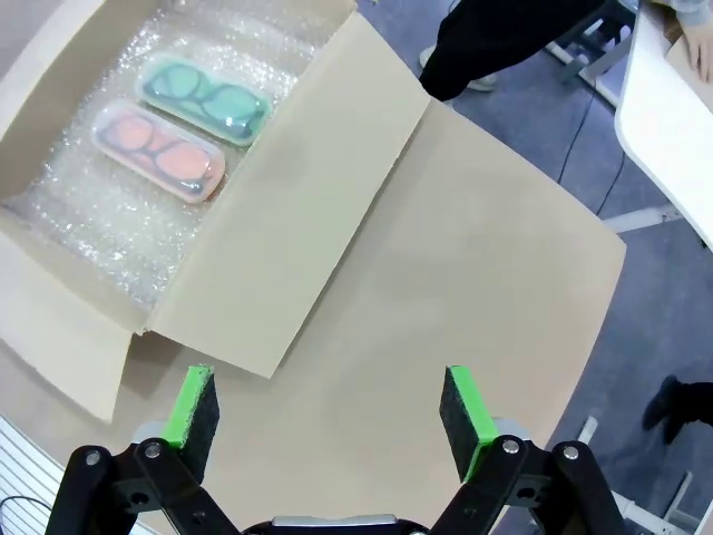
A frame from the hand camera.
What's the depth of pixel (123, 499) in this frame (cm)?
8.1
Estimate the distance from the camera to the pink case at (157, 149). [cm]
38.2
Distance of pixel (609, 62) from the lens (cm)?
138.4
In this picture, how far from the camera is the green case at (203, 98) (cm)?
36.9
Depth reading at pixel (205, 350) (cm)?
31.9
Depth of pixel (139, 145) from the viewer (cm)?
37.9
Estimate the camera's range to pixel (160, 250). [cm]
37.4
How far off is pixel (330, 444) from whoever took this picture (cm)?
39.4
